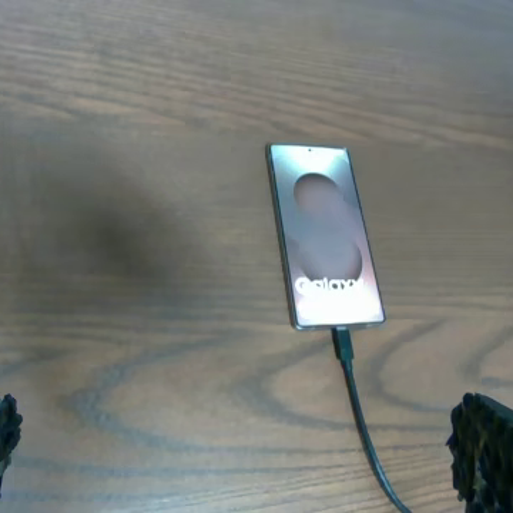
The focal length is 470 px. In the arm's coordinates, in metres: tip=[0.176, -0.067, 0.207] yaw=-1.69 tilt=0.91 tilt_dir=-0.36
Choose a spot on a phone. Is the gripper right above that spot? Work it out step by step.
Phone: pixel (327, 261)
Spot straight below the gripper: (128, 449)
Gap right in the image ≈ 0.140 m
Gap up in the image ≈ 0.142 m
Image right, in the arm's axes = (cos(yaw), sin(yaw)) = (cos(-1.69), sin(-1.69)) = (-0.119, -0.993)
Image up, in the arm's axes = (-sin(yaw), cos(yaw)) = (0.993, -0.119)
Move = gap right × image right + gap up × image up = 0.140 × (-0.119, -0.993) + 0.142 × (0.993, -0.119) = (0.124, -0.156) m
Target = tip + move = (0.176, -0.067) + (0.124, -0.156) = (0.300, -0.223) m
Distance to move = √(0.124² + (-0.156)²) = 0.199 m
Lined up (within 0.02 m)? 0.199 ≥ 0.02, so no
